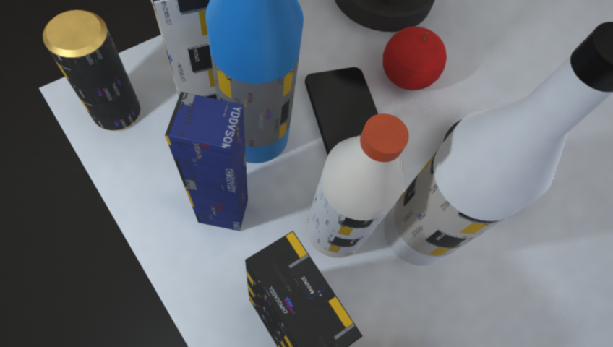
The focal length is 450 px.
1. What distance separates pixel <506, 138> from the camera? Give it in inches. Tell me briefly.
About 10.9 in.
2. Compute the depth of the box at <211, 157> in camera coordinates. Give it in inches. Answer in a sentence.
Its depth is about 12.4 in.
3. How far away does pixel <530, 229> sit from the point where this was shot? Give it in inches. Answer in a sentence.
I'd say 19.7 in.
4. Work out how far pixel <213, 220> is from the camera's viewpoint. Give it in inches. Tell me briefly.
About 17.7 in.
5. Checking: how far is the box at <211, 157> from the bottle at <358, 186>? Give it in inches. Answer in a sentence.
It's about 4.2 in.
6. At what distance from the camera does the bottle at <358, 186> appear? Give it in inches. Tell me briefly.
About 12.7 in from the camera.
